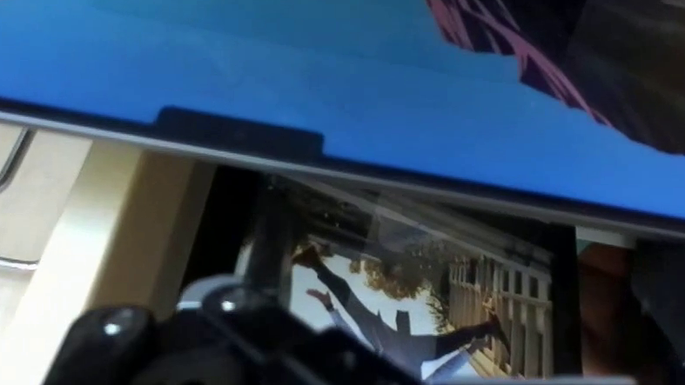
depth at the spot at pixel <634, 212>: 13.6 centimeters.
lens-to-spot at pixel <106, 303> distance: 18.0 centimeters.
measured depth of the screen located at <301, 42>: 15.8 centimeters.
